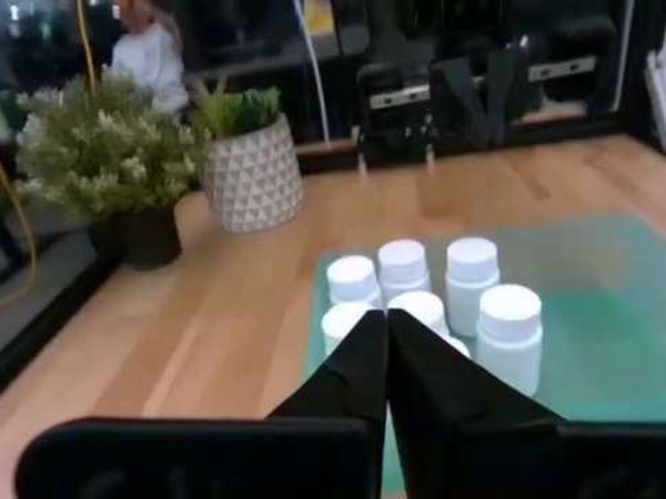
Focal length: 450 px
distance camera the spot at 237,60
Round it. 115 centimetres
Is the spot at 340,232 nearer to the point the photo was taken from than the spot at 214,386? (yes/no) no
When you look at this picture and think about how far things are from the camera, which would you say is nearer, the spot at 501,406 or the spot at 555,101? the spot at 501,406
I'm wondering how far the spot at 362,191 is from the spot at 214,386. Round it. 39 centimetres
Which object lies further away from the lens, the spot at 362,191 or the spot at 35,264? the spot at 35,264
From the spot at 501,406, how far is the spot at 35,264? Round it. 350 centimetres
